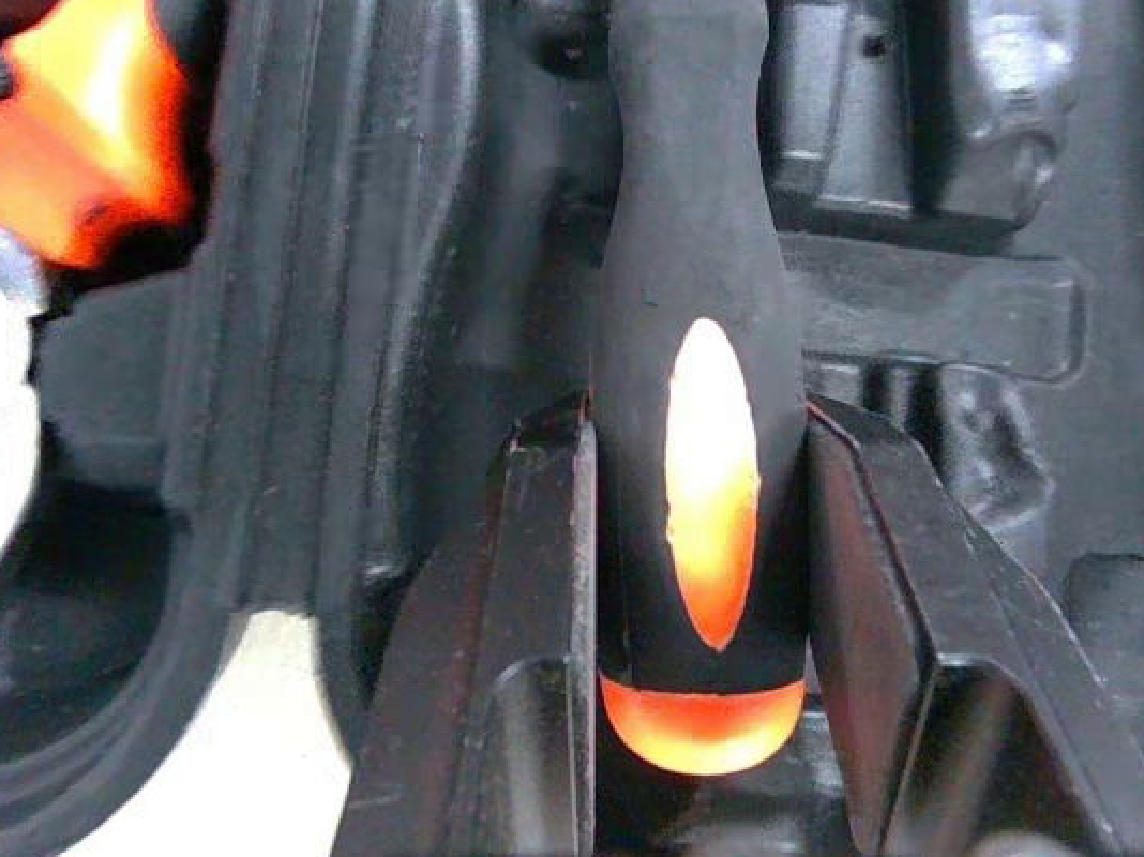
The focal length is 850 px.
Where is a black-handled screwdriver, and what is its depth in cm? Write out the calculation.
Position in the image: (697, 382)
Endpoints: (598, 317), (795, 317)
Span in the image = 795 − 598 = 197 px
Real span ≈ 1.9 cm
Distance from the camera = focal length × real span ÷ span in the image = 850 × 1.9 ÷ 197 = 8.2 cm
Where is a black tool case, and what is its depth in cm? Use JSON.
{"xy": [1035, 88], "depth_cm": 11.5}
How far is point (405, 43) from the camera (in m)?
0.098
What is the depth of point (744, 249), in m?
0.081
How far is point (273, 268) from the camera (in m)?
0.091
